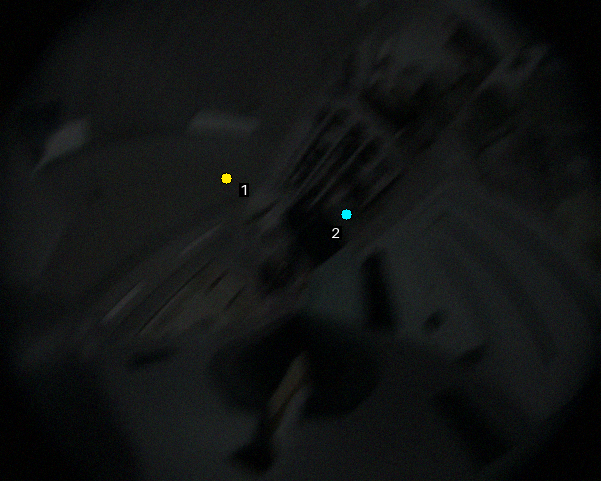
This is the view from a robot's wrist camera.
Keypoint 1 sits 2.7 meters from the camera.
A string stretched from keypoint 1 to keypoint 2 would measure 2.6 meters.
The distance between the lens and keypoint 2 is 2.6 meters.
